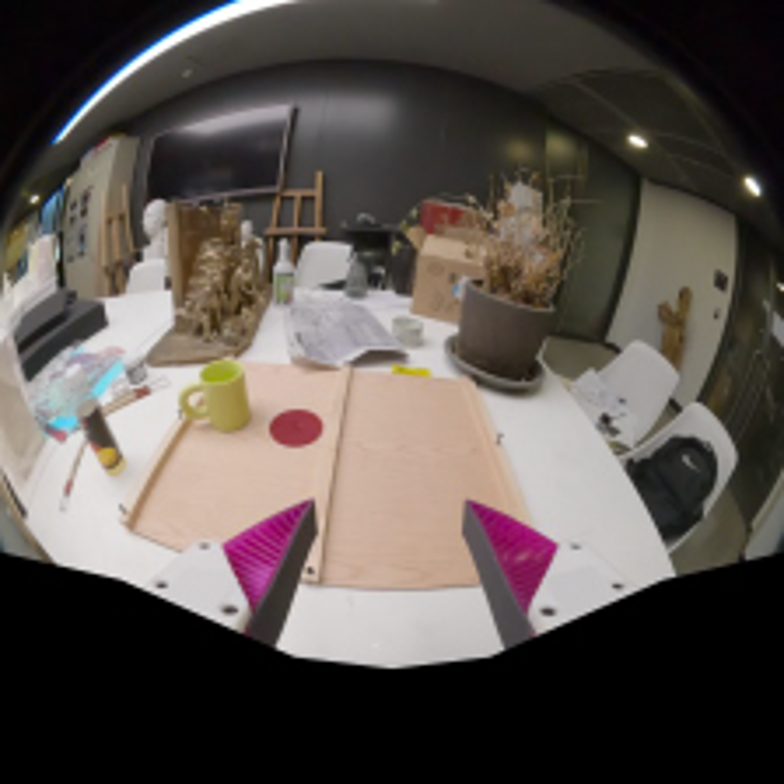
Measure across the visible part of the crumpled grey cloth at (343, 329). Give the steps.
Actual size ≈ 26.9 cm
Edges: (288, 329), (386, 329)
Size in the image = 386 − 288 = 98 px
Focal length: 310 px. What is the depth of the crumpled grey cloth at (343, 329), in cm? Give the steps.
Distance = focal length × actual size / size in the image = 310 × 26.9 / 98 = 85.1 cm
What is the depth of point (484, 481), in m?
0.444
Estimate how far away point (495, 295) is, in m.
0.675
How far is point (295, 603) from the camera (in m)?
0.258
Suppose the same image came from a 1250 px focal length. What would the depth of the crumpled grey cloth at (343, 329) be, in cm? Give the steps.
Distance = focal length × actual size / size in the image = 1250 × 26.9 / 98 = 343.1 cm
